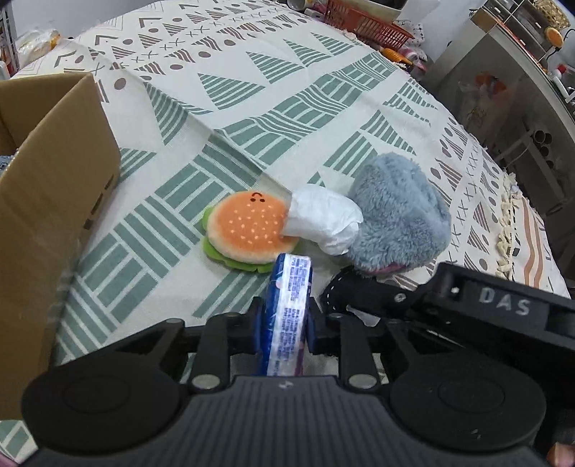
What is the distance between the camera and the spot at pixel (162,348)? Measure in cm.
7.3
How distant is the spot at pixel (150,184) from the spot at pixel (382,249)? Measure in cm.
16.9
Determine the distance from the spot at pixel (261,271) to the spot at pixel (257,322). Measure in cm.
5.9
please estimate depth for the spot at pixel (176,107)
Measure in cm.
20.0
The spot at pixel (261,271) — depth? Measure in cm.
16.4
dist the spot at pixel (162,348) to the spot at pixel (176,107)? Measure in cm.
20.4
